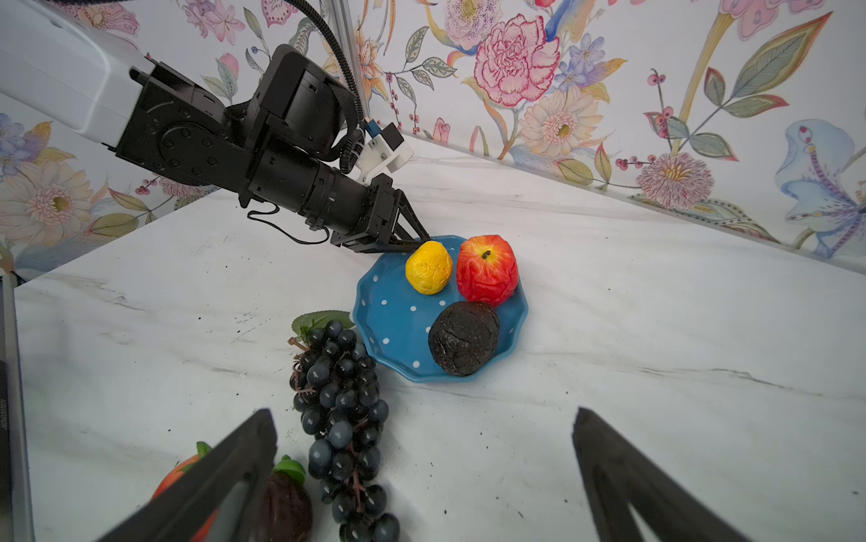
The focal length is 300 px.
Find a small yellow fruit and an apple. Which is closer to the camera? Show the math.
Small yellow fruit: pixel (428, 264), depth: about 33.9 cm
Apple: pixel (488, 275), depth: about 30.6 cm
Comparison: 30.6 < 33.9
Closer to the camera: apple
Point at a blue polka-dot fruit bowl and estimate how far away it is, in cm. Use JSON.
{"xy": [395, 315], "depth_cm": 35.7}
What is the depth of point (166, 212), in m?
0.657
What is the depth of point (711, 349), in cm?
30.4
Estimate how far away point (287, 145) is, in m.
0.272
